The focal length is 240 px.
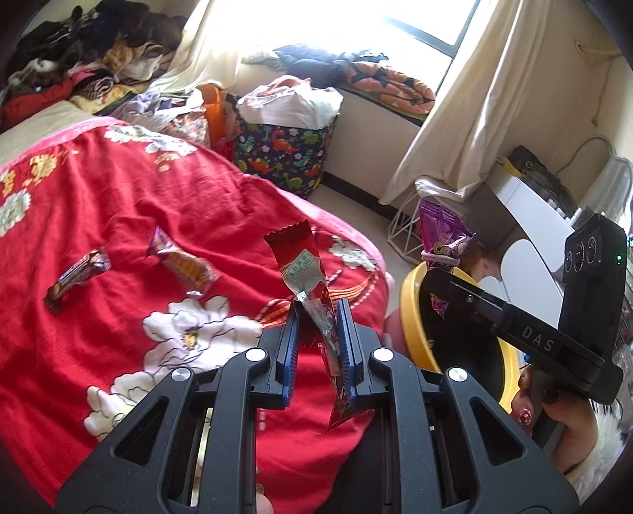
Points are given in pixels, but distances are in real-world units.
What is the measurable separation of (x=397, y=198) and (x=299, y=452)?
1.363 m

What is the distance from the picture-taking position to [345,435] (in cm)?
16.6

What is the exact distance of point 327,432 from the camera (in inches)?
6.29

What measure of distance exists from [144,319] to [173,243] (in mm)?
103

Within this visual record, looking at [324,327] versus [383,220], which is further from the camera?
[383,220]

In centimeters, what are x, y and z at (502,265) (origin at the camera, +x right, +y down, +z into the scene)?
(67.8, 4.9, 69.8)

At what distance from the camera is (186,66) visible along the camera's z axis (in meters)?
1.029

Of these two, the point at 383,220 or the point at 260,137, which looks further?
the point at 383,220

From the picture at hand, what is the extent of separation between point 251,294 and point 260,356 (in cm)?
15.5

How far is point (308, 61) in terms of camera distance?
43.55 inches

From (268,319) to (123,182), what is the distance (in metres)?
0.282

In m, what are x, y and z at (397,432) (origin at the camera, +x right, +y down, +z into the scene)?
(0.021, 0.046, 0.047)

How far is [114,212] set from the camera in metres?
0.213

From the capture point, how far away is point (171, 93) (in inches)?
38.69

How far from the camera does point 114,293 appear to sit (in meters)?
0.160

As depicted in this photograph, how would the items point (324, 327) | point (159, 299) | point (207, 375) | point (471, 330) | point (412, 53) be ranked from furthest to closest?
point (412, 53) > point (471, 330) > point (159, 299) > point (324, 327) > point (207, 375)

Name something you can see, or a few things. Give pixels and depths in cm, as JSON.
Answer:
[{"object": "red wrapper", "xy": [303, 261], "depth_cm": 11.1}]

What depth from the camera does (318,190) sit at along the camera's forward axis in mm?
1494
